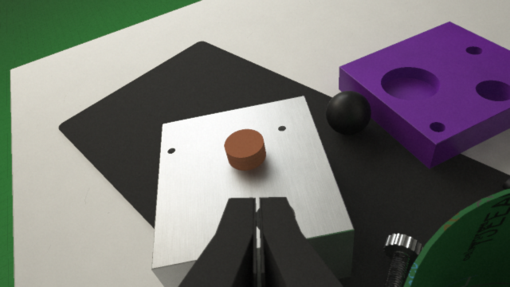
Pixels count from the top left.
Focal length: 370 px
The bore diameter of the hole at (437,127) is 1.2 cm.
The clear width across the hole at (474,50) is 1.5 cm.
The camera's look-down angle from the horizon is 44°.
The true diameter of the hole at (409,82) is 5.0 cm.
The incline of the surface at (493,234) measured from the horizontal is 89°.
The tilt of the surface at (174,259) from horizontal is 1°.
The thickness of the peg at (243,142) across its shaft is 2.8 cm.
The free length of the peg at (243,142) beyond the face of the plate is 1.3 cm.
